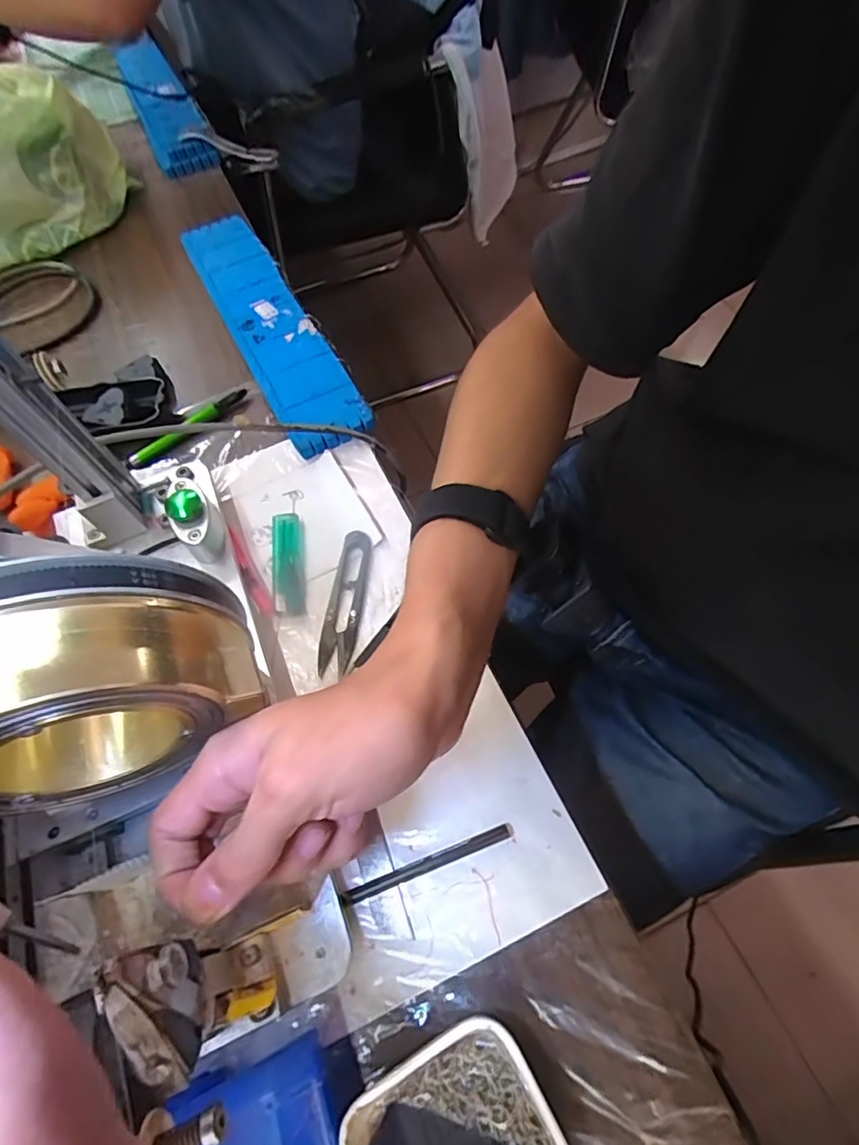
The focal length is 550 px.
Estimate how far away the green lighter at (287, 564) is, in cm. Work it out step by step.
Endpoints: (287, 513), (290, 616)
Physical span ≈ 7.2 cm
Span in the image = √((290 − 287)² + (616 − 513)²) = 103 px
Distance from the camera = focal length × physical span ÷ span in the image = 550 × 7.2 ÷ 103 = 38.4 cm
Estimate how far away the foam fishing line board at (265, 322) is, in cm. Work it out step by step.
Endpoints: (209, 223), (342, 442)
Physical span ≈ 24.2 cm
Span in the image = √((342 − 209)² + (442 − 223)²) = 256 px
Distance from the camera = focal length × physical span ÷ span in the image = 550 × 24.2 ÷ 256 = 52.0 cm
